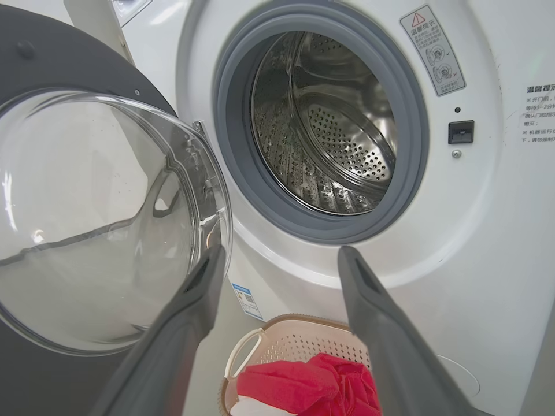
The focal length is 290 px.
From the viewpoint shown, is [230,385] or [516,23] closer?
[516,23]

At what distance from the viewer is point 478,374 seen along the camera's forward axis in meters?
0.353

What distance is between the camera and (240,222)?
528 millimetres

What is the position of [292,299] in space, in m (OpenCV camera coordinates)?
(0.029, 0.174, 0.537)

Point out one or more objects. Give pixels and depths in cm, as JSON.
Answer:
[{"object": "grey warning label", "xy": [432, 48], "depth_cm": 24.0}, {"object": "printed notice", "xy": [544, 112], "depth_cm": 20.7}]

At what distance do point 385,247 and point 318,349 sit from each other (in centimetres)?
24.7

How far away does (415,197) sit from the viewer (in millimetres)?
320

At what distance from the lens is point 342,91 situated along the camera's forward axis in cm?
58.9

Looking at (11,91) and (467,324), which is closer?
(11,91)

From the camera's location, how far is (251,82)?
41.7cm

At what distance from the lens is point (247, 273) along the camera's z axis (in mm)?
590

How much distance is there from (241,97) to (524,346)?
18.49 inches

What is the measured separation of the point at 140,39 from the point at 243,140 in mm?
215

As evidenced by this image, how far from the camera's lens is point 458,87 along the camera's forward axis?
0.244m

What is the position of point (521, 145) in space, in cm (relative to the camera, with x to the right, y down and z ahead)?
(19.8, -5.1, 22.5)

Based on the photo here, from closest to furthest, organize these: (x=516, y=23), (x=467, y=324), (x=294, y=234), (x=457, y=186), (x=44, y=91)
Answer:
(x=516, y=23) → (x=44, y=91) → (x=457, y=186) → (x=467, y=324) → (x=294, y=234)

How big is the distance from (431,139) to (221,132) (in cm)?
29.9

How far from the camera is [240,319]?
0.710m
